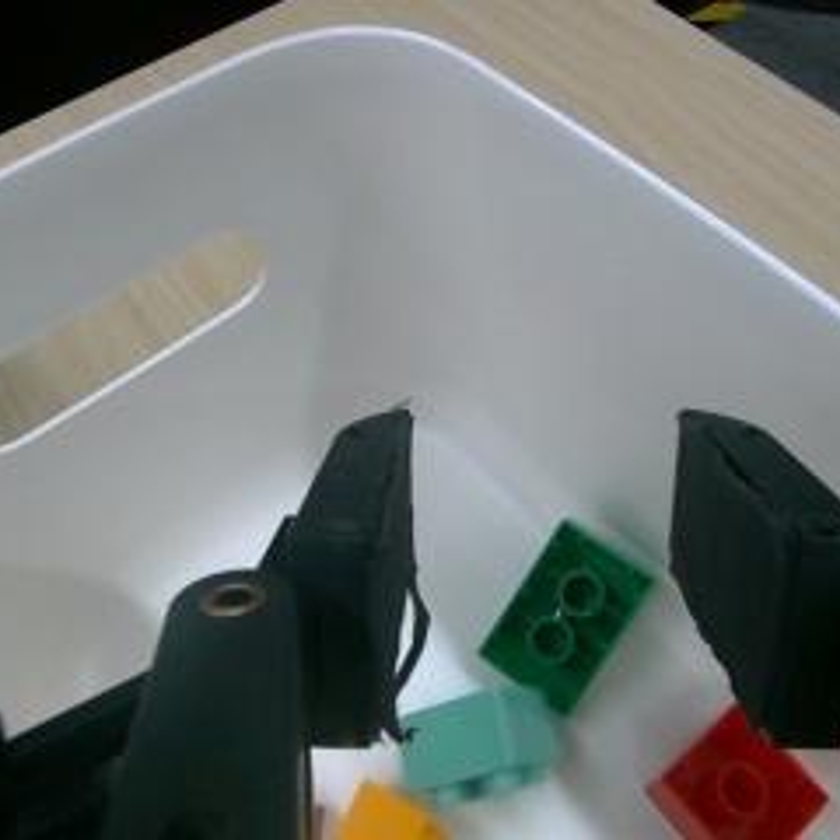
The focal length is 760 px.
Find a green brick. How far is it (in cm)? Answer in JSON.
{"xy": [554, 638], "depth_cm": 21.6}
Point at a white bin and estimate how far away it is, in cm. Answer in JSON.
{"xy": [502, 285], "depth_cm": 19.2}
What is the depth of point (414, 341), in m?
0.237
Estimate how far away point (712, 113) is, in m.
0.363
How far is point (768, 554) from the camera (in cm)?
7.5
